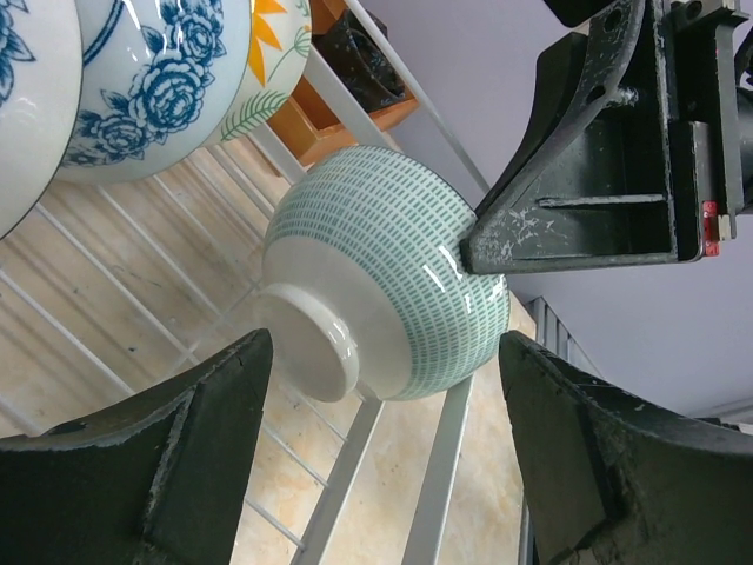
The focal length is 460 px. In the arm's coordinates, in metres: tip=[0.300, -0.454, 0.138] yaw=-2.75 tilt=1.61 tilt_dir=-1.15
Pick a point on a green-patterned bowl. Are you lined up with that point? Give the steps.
Green-patterned bowl: at (367, 299)
Going straight down, the gripper lands at: (349, 365)
Offset right in the picture ≈ -0.009 m (as if seen from straight overhead; perspective puts the point's pixel right of the landing spot)
Offset up in the picture ≈ 0.011 m
Picture right, in the arm's axes = (cos(yaw), sin(yaw)) = (cos(-2.75), sin(-2.75)) = (-0.924, -0.382)
Picture up, in the arm's axes = (-sin(yaw), cos(yaw)) = (0.382, -0.924)
Move = offset right × picture right + offset up × picture up = -0.009 × (-0.924, -0.382) + 0.011 × (0.382, -0.924) = (0.013, -0.007) m
New position = tip + move = (0.300, -0.454) + (0.013, -0.007) = (0.313, -0.461) m
Distance to move = √(0.013² + (-0.007)²) = 0.015 m
Lined up (within 0.02 m)? 0.015 < 0.02, so yes
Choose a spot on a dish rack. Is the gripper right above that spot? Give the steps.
Dish rack: at (130, 281)
Going straight down, the gripper lands at: (349, 365)
Offset right in the picture ≈ -0.066 m
Offset up in the picture ≈ 0.065 m
Picture right, in the arm's axes = (cos(yaw), sin(yaw)) = (cos(-2.75), sin(-2.75)) = (-0.924, -0.382)
Picture up, in the arm's axes = (-sin(yaw), cos(yaw)) = (0.382, -0.924)
Move = offset right × picture right + offset up × picture up = -0.066 × (-0.924, -0.382) + 0.065 × (0.382, -0.924) = (0.086, -0.035) m
New position = tip + move = (0.300, -0.454) + (0.086, -0.035) = (0.386, -0.489) m
Distance to move = √(0.086² + (-0.035)²) = 0.093 m
Lined up (within 0.02 m)? 0.093 ≥ 0.02, so no
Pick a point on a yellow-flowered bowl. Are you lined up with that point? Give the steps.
Yellow-flowered bowl: at (280, 22)
Going straight down, the gripper lands at: (349, 365)
Offset right in the picture ≈ -0.071 m
Offset up in the picture ≈ 0.129 m
Picture right, in the arm's axes = (cos(yaw), sin(yaw)) = (cos(-2.75), sin(-2.75)) = (-0.924, -0.382)
Picture up, in the arm's axes = (-sin(yaw), cos(yaw)) = (0.382, -0.924)
Move = offset right × picture right + offset up × picture up = -0.071 × (-0.924, -0.382) + 0.129 × (0.382, -0.924) = (0.115, -0.092) m
New position = tip + move = (0.300, -0.454) + (0.115, -0.092) = (0.415, -0.546) m
Distance to move = √(0.115² + (-0.092)²) = 0.147 m
Lined up (within 0.02 m)? 0.147 ≥ 0.02, so no
